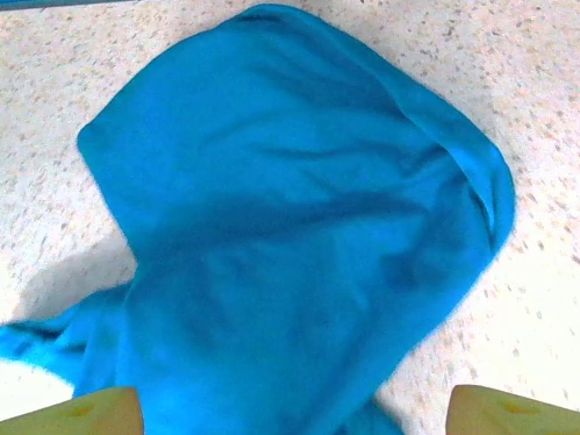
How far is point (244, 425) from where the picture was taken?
199 mm.
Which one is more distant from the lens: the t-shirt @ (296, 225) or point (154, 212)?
Point (154, 212).
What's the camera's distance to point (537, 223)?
230 mm.
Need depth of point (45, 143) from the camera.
324 mm.
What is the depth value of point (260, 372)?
204 mm.
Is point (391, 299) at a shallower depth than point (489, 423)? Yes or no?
No.
